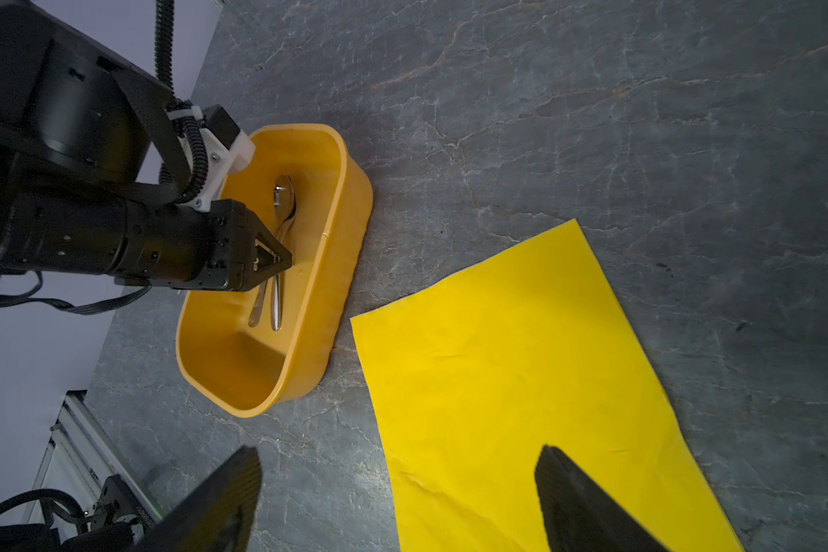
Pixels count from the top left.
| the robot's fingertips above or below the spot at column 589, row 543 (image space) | above |
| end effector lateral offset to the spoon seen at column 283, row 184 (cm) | left 12.6 |
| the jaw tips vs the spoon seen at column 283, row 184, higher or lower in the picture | lower |
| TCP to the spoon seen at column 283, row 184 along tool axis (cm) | 32.3 |
